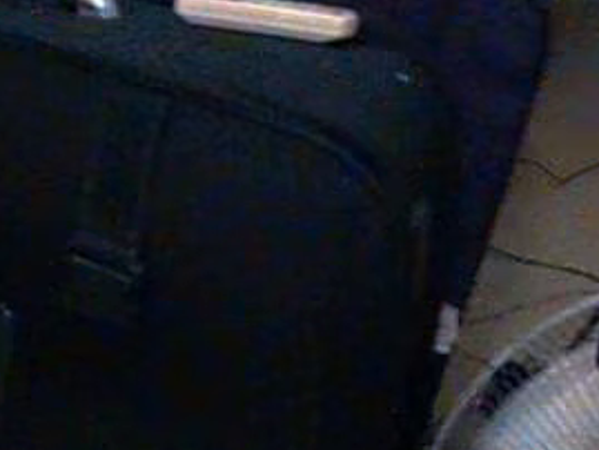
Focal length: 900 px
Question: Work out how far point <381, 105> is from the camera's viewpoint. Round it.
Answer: Point <381, 105> has a depth from the camera of 57 cm.

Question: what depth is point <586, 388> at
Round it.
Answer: Along the camera's viewing axis, point <586, 388> is 63 cm out.

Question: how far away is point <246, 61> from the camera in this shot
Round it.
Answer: Point <246, 61> appears at a camera distance of 57 cm.

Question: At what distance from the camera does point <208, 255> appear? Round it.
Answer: From the lens, point <208, 255> is about 57 cm away.

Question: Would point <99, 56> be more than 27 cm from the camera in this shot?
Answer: yes

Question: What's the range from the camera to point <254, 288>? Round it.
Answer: From the lens, point <254, 288> is about 57 cm away.

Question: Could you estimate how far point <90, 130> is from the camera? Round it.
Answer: From where the picture was taken, point <90, 130> is about 56 cm away.

